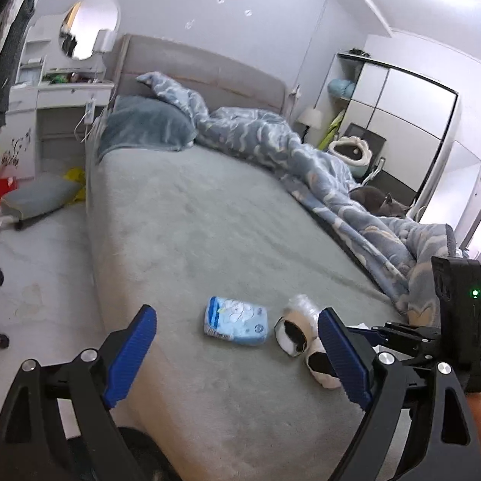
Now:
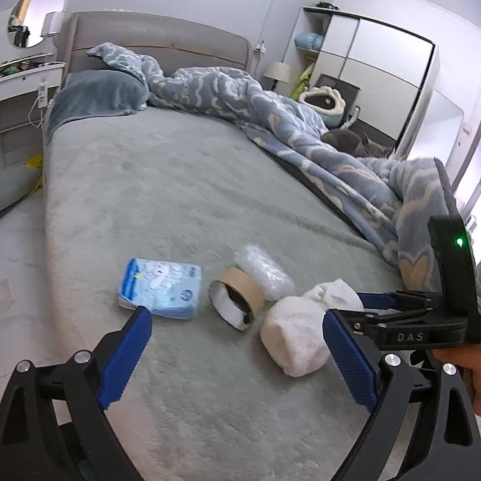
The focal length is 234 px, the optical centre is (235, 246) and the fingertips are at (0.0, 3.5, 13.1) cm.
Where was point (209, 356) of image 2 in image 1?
[272, 374]
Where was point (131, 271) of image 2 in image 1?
[214, 306]
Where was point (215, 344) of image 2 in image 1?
[276, 366]
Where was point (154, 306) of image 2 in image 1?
[234, 335]
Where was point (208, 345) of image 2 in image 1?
[271, 366]
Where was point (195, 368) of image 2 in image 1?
[263, 381]
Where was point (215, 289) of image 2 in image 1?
[279, 325]
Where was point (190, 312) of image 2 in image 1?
[261, 341]
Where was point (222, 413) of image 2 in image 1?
[281, 413]
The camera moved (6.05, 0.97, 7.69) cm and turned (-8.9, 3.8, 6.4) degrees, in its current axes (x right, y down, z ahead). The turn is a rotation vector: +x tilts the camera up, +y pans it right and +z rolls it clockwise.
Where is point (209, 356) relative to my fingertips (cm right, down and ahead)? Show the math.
Same point in image 1: (272, 374)
Lens distortion: too large to triangulate
Depth ≈ 17.7 cm
Right of the camera ≈ -2.2 cm
Down from the camera ≈ 9.1 cm
From the fingertips = (right, down, depth) - fingertips = (-2.2, 9.1, 17.7) - (0.0, 3.5, 13.1) = (-2.2, 5.6, 4.6) cm
Between the fingers? no
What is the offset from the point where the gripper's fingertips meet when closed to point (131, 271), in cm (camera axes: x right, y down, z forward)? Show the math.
Same point in image 1: (214, 306)
Lens distortion: too large to triangulate
Depth ≈ 20.5 cm
Right of the camera ≈ -9.8 cm
Down from the camera ≈ 2.4 cm
From the fingertips = (right, down, depth) - fingertips = (-9.8, 2.4, 20.5) - (0.0, 3.5, 13.1) = (-9.8, -1.1, 7.4) cm
Between the fingers? no
